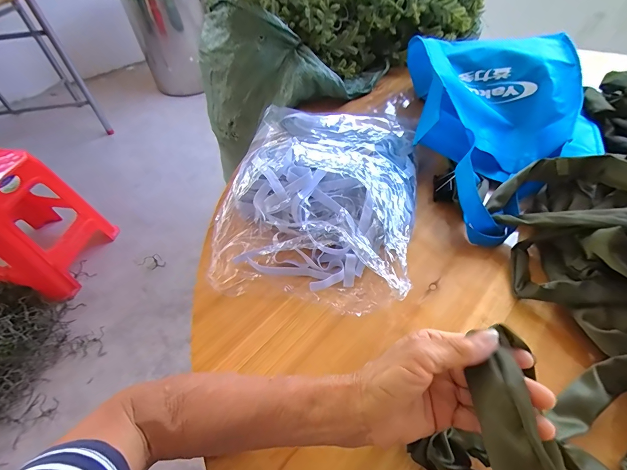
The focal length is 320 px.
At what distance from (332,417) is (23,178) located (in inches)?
58.43

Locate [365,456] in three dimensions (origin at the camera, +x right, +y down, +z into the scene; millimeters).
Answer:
(46, 196, 284)

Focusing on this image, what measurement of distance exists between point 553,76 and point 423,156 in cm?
23.4

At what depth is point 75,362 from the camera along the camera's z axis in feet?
3.60

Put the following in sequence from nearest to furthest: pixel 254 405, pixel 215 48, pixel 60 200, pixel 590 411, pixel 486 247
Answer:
pixel 254 405 < pixel 590 411 < pixel 486 247 < pixel 215 48 < pixel 60 200

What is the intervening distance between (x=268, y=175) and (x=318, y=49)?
0.40m

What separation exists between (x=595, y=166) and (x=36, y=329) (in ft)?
5.24

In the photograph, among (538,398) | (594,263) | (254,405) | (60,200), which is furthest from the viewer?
(60,200)

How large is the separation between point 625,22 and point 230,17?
1.68 metres

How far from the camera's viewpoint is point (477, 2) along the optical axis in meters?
0.70

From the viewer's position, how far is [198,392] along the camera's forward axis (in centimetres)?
26.3

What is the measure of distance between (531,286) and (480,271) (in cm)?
5.5

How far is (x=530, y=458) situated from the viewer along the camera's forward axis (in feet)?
0.61

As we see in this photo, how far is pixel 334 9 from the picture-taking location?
0.65 metres

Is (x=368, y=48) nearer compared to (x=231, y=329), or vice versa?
(x=231, y=329)

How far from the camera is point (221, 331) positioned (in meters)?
0.36

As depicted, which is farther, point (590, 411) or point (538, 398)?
point (590, 411)

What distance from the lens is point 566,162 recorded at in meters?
0.41

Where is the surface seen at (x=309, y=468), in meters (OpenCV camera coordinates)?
(-0.004, 0.204, 0.280)

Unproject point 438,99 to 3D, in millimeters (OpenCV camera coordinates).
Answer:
(174, -188, 446)

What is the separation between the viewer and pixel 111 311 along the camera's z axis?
4.042ft

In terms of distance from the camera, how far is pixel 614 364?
0.947 ft

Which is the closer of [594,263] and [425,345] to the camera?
[425,345]
